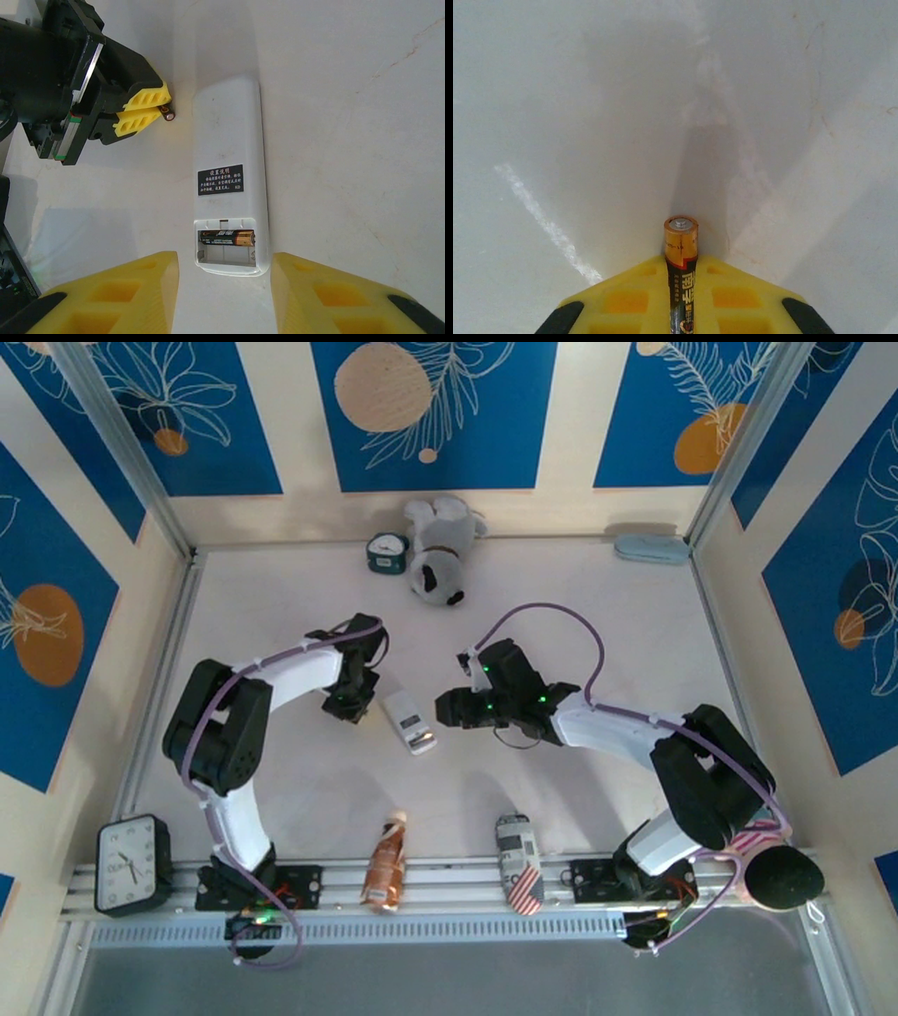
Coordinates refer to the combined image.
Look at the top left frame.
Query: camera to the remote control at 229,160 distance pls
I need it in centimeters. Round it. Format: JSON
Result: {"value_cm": 18}
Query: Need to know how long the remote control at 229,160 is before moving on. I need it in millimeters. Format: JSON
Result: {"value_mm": 131}
